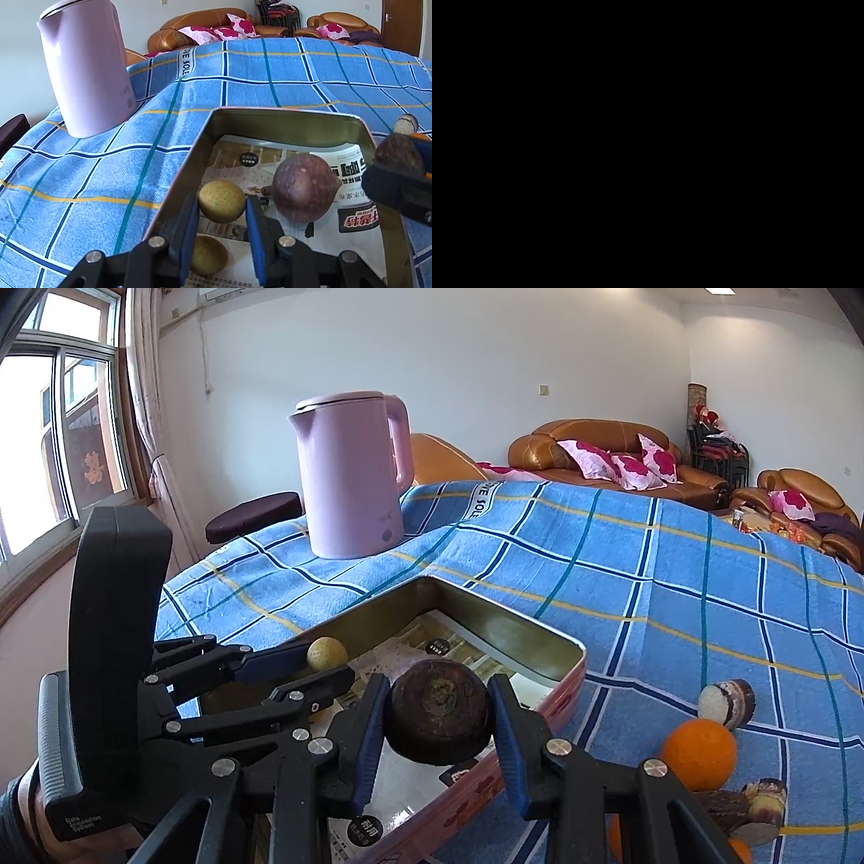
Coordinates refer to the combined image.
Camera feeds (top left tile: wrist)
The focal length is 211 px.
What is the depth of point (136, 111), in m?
0.331
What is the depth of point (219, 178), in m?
0.192
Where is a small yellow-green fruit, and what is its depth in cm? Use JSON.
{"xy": [222, 201], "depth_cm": 11.1}
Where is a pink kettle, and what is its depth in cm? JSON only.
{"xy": [85, 61], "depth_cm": 23.0}
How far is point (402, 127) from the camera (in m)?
0.189
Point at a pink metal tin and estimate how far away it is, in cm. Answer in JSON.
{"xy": [283, 117], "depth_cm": 19.5}
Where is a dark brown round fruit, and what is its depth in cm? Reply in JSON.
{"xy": [398, 154], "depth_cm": 7.2}
